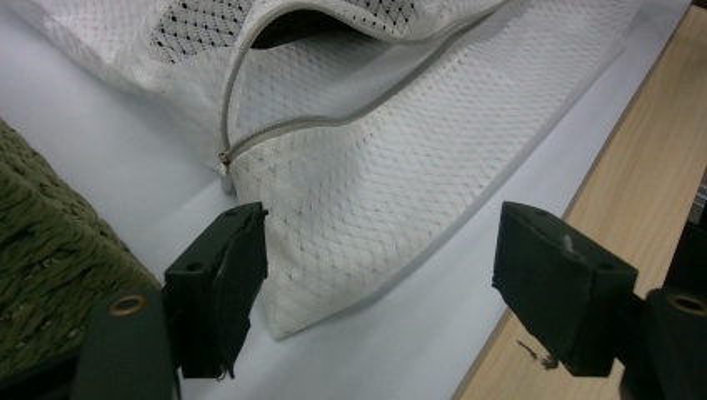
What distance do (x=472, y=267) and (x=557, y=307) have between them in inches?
3.55

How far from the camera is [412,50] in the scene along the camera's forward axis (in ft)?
0.808

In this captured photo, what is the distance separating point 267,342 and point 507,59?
0.230m

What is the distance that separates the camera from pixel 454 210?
0.581ft

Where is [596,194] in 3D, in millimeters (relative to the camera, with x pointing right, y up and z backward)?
(136, 3, -202)

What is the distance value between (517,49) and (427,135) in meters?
0.111

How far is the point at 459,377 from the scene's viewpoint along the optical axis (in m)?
0.141

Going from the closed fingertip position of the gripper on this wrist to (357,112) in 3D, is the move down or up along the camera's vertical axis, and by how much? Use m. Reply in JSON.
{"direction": "up", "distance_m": 0.059}

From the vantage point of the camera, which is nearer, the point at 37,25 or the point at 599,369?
the point at 599,369

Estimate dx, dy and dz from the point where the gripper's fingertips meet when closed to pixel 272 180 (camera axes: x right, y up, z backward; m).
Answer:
(-0.042, 0.015, -0.033)

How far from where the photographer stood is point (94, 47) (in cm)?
19.1

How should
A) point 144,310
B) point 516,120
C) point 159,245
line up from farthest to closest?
1. point 516,120
2. point 159,245
3. point 144,310

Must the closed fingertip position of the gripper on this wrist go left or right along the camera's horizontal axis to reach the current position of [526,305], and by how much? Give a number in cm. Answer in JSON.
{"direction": "right", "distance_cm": 3.2}

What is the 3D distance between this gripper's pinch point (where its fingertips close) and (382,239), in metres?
0.052

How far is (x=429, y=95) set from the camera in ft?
0.732

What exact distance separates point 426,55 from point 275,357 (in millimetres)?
205

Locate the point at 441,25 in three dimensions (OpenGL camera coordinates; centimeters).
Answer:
(5.4, 10.8, -22.2)

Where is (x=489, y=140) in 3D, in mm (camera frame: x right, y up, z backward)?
(77, 34, -206)

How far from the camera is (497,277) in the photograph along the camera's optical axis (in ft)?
0.333

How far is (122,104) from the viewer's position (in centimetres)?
20.7

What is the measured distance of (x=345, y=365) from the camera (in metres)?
0.140

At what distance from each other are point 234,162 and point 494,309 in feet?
0.419

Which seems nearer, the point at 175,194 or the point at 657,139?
the point at 175,194

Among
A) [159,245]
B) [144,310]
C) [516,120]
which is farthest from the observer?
[516,120]

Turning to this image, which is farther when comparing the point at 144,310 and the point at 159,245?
the point at 159,245

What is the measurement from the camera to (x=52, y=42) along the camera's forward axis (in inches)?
9.13

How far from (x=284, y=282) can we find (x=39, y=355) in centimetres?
7.9
